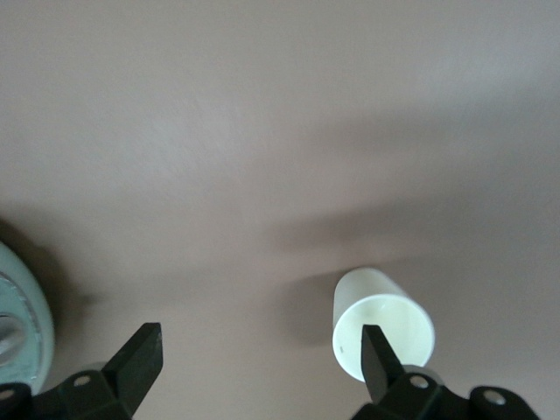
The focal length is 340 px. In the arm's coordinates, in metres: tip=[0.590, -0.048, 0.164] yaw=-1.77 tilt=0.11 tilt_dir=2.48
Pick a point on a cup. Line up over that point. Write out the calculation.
Cup: pixel (368, 297)
Where the gripper would land: (281, 244)
Gap right in the picture: about 0.070 m
Gap up in the picture: about -0.018 m
Picture right, in the arm's axes = (cos(yaw), sin(yaw)) = (cos(-1.77), sin(-1.77)) = (-0.198, -0.980)
Picture up, in the arm's axes = (-sin(yaw), cos(yaw)) = (0.980, -0.198)
Move = gap right * picture right + gap up * picture up = 0.070 * (-0.198, -0.980) + (-0.018) * (0.980, -0.198) = (-0.032, -0.065) m
Target = tip + move = (0.590, -0.048) + (-0.032, -0.065) = (0.558, -0.113) m
Length of the move = sqrt((-0.032)^2 + (-0.065)^2) = 0.072 m
Lined up before moving (within 0.02 m)? 0.072 >= 0.02, so no
